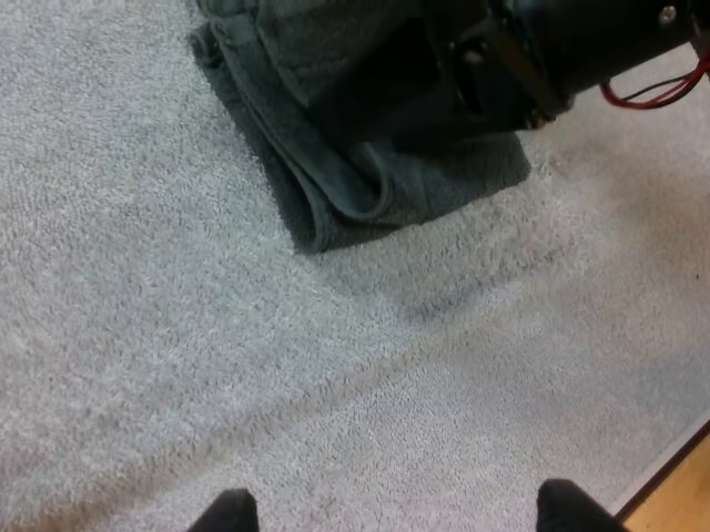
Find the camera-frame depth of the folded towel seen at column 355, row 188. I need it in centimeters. 31.0 cm, roughly.
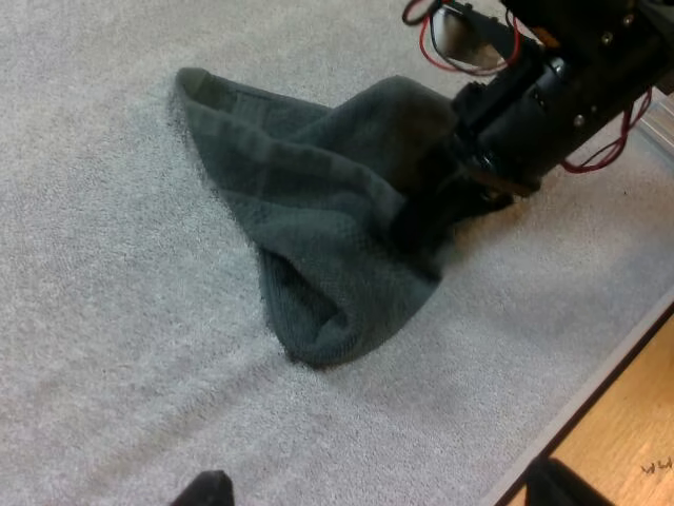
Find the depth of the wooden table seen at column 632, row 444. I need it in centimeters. 39.7 cm, roughly.
